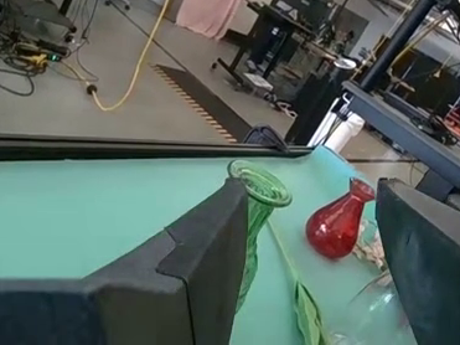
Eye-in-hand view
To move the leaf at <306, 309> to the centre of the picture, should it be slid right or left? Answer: Left
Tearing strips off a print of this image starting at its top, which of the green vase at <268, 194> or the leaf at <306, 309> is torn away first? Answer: The green vase
